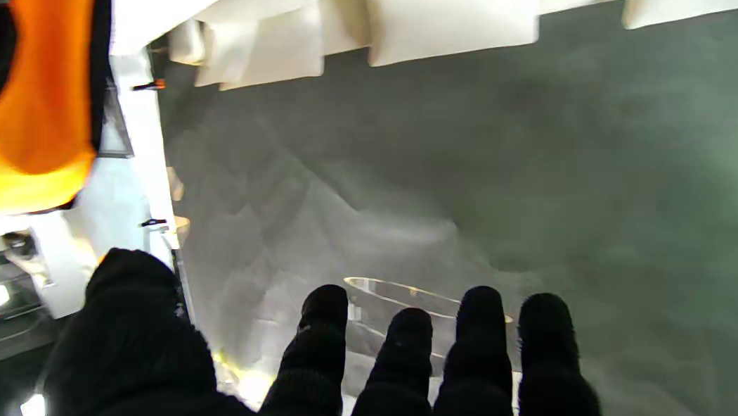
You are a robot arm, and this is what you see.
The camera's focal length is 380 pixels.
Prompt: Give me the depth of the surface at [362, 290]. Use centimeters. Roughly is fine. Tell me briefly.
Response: The z-distance from the camera to the surface at [362, 290] is 84 cm.

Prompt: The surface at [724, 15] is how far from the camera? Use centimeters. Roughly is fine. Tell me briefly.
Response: Looking through the camera, the surface at [724, 15] is about 46 cm away.

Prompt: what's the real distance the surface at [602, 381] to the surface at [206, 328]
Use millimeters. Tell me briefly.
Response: distance from the surface at [602, 381] to the surface at [206, 328] is roughly 1147 mm

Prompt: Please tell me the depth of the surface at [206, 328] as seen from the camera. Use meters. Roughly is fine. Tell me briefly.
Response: The distance between the lens and the surface at [206, 328] is 1.28 m.

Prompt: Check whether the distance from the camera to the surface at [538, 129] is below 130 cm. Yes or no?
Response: Yes

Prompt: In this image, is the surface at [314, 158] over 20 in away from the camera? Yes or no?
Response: Yes

